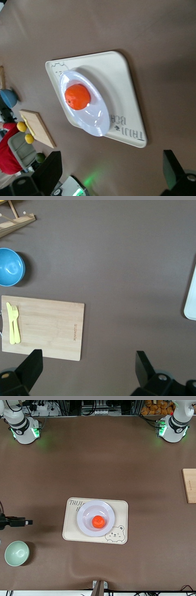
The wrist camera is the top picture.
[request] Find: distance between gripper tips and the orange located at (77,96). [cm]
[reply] 34.3
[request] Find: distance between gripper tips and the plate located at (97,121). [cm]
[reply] 39.6
